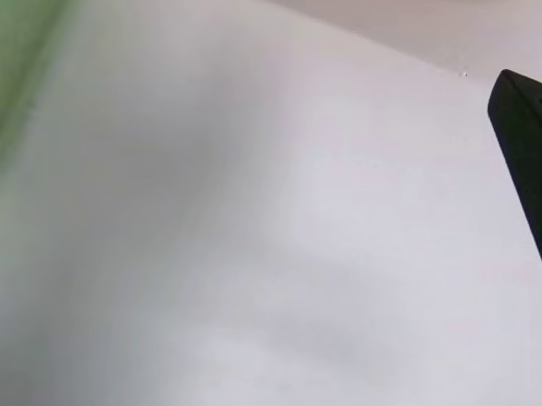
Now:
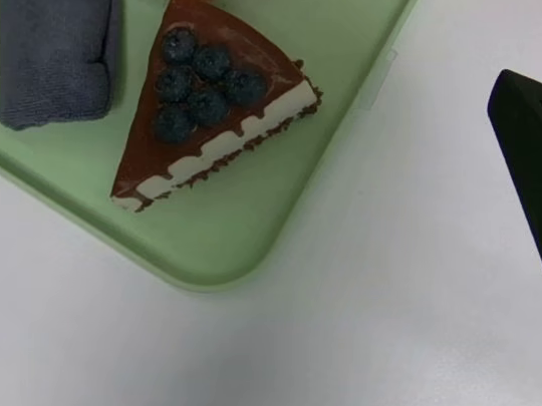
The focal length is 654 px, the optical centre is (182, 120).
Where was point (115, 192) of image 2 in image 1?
out of view
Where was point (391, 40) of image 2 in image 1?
[27, 93]
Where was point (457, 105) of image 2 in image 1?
[99, 156]
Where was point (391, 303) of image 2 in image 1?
[46, 380]
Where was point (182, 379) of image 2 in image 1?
out of view
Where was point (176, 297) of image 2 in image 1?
out of view
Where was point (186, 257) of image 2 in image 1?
out of view
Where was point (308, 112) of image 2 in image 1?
out of view
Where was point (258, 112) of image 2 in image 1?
out of view
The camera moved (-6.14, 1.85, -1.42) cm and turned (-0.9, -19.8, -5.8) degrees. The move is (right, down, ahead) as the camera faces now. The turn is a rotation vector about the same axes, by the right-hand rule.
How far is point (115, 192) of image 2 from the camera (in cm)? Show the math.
Same point in image 1: out of view, so can't triangulate
Depth ≈ 26.5 cm
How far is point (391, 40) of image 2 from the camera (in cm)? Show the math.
Same point in image 1: (27, 93)
Lens distortion: small
Without the rotation = (27, 93) rotated by (0.9, 19.8, 5.8) degrees = (260, 79)
Disparity in x = 260 - 391 = -131 px
Pixels from centre = 260 - 182 = 78 px
Depth = (focal length * move right - pixels from centre * move ahead) / disparity = (654 * (-6.14) - 78 * (-1.42)) / (-131) = (-4015.56 - (-110.76)) / (-131) = -3904.8 / (-131) = 29.8 cm
